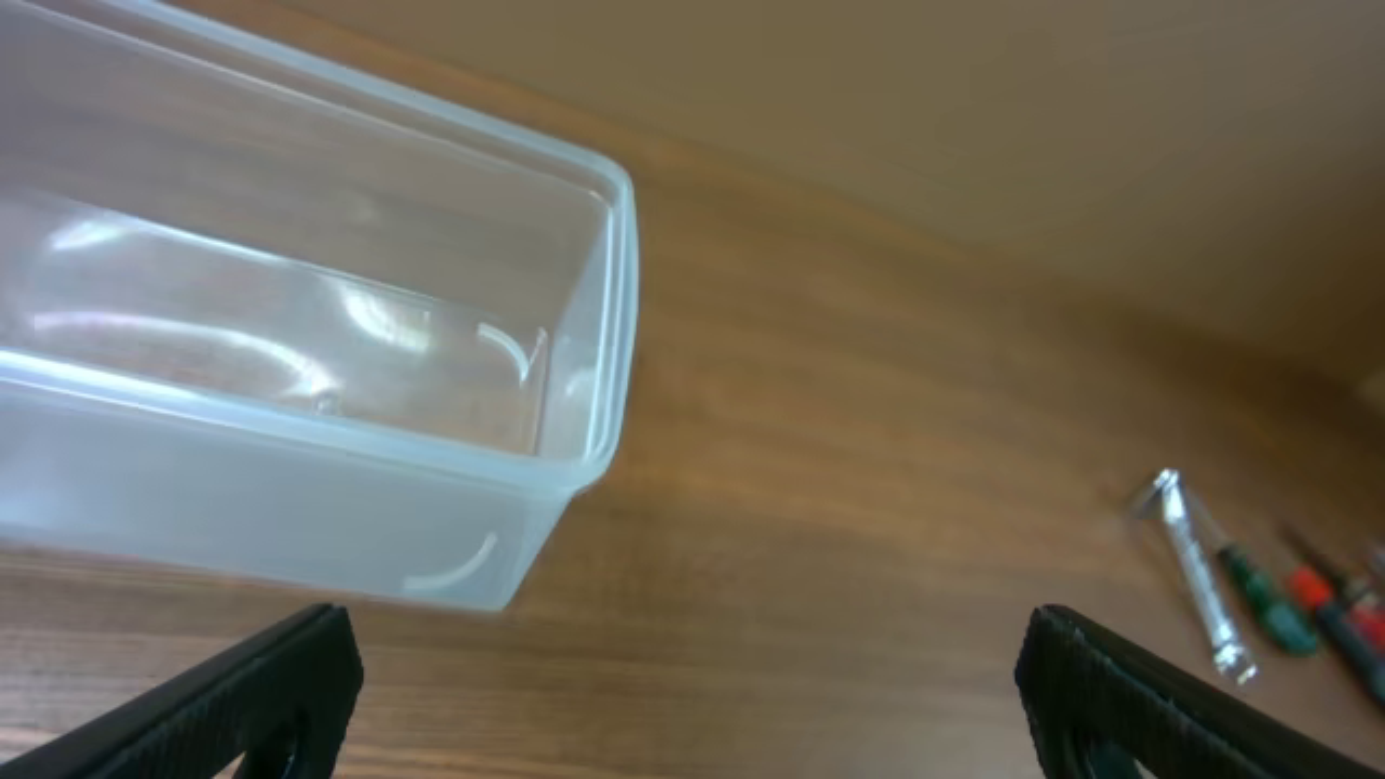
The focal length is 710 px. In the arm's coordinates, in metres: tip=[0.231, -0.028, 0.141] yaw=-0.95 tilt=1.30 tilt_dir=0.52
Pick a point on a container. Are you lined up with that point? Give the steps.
Container: pixel (319, 260)
Where the gripper would land if lowered straight down: below the picture
Offset right in the picture ≈ -0.135 m
Offset up in the picture ≈ 0.241 m
Picture right, in the arm's axes = (cos(yaw), sin(yaw)) = (cos(-0.95), sin(-0.95)) = (0.582, -0.813)
Picture up, in the arm's axes = (-sin(yaw), cos(yaw)) = (0.813, 0.582)
Move = offset right × picture right + offset up × picture up = -0.135 × (0.582, -0.813) + 0.241 × (0.813, 0.582) = (0.117, 0.250) m
Goal = tip + move = (0.231, -0.028) + (0.117, 0.250) = (0.348, 0.222) m
Length of the move = √(0.117² + 0.250²) = 0.276 m
Lined up (within 0.02 m)? 0.276 ≥ 0.02, so no
